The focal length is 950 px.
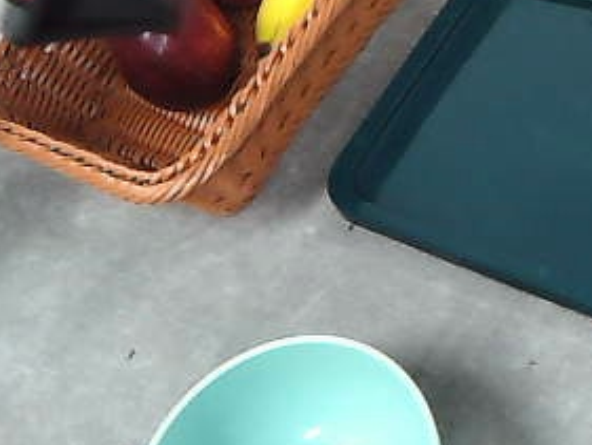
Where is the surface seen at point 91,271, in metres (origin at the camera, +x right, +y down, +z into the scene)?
(-0.106, 0.026, 0.514)

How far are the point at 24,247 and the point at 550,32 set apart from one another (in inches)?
12.12

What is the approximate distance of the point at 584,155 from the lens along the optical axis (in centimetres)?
41.4

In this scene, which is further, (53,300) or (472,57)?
(53,300)

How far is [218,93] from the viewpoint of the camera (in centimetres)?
52.4

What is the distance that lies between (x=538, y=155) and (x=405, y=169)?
0.07 m

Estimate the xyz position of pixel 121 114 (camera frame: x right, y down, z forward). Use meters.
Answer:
(-0.100, -0.062, 0.570)

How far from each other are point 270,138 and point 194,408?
0.540ft

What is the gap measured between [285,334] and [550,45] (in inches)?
7.54

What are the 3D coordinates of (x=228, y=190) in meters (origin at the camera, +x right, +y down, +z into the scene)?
(-0.033, -0.015, 0.473)

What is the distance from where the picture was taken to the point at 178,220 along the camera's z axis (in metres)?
0.51

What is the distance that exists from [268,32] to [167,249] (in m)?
0.12

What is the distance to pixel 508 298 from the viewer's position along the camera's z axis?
0.40 meters

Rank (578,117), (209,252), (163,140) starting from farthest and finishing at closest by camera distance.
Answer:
1. (163,140)
2. (209,252)
3. (578,117)

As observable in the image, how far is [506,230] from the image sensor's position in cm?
41.0

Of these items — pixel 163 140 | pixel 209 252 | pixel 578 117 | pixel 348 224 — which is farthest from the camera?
pixel 163 140

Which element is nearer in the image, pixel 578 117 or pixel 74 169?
pixel 578 117

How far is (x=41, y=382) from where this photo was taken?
484mm

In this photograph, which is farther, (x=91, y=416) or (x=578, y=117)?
(x=91, y=416)

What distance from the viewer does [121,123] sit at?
1.855 ft

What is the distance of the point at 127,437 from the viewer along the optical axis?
442 millimetres

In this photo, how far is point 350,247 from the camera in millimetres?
448

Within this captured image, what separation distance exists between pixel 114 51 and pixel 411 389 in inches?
10.40
